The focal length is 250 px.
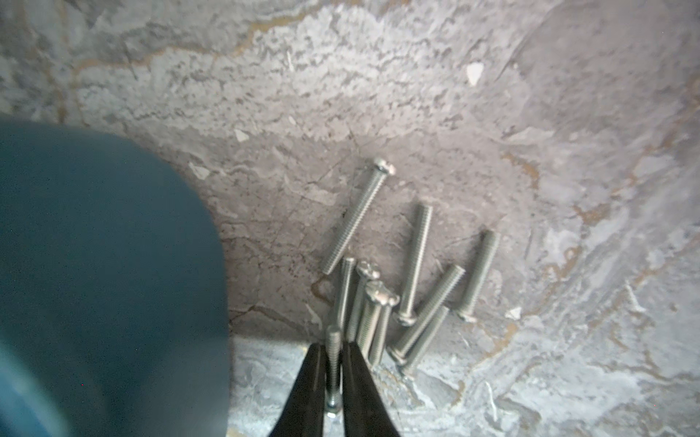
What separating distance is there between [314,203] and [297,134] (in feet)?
0.074

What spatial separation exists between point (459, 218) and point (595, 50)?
0.060m

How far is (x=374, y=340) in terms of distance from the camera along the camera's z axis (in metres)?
0.100

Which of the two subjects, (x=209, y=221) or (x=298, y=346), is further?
(x=298, y=346)

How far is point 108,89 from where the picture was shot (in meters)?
0.080

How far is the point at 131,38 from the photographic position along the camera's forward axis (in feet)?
0.249

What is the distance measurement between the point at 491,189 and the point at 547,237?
2.9 cm

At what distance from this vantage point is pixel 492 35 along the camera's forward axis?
0.074m

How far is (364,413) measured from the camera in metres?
0.060

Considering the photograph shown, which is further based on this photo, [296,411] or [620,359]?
[620,359]

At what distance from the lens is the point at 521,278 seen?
95mm

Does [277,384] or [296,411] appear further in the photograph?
[277,384]

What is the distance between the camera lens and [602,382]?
10.7cm

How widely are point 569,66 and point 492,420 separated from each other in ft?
0.452

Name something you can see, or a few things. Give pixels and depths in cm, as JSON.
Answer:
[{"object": "screws", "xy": [416, 260], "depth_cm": 9.0}]

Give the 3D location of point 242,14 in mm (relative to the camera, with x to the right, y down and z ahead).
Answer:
(-28, -57, 74)

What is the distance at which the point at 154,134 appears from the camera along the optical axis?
83 millimetres

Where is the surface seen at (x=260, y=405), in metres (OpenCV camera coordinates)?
(-0.036, 0.083, 0.115)
